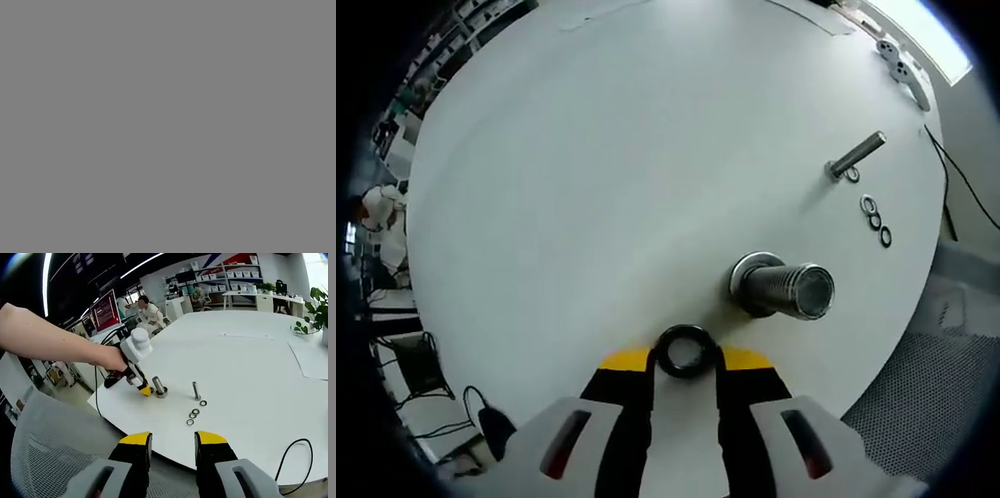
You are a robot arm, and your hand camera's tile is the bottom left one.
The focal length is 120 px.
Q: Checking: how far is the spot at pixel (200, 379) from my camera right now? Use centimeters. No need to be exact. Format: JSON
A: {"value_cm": 37}
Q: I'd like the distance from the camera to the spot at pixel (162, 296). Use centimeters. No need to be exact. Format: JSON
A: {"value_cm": 462}
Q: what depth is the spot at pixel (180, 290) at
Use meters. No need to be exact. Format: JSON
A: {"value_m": 4.02}
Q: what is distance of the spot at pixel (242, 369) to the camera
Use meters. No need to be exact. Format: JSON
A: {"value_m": 0.34}
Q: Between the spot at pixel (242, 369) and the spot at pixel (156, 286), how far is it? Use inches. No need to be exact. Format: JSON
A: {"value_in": 226}
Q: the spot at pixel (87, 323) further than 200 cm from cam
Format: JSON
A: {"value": true}
